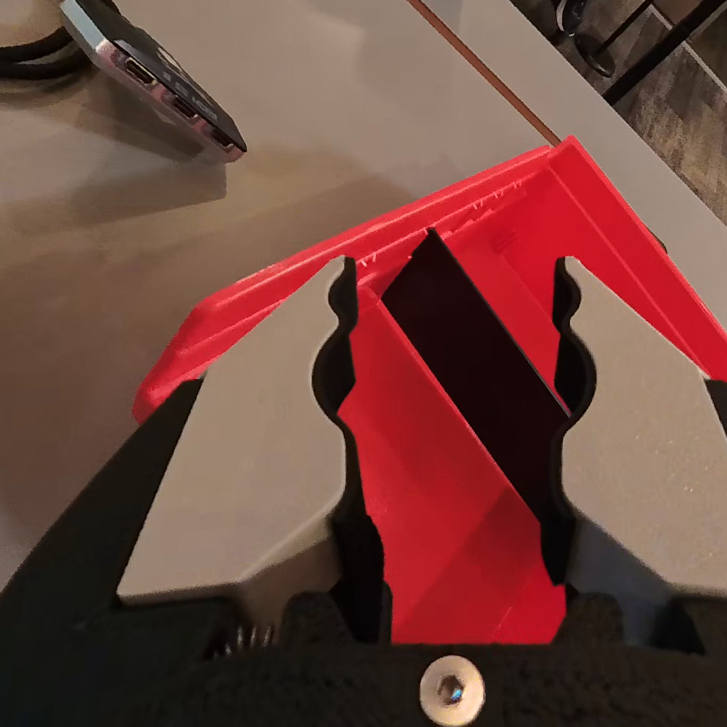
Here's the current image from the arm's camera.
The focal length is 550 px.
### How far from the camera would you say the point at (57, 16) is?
32.5 centimetres

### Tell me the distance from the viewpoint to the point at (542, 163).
33.6 centimetres

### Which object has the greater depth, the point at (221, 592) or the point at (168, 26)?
The point at (168, 26)

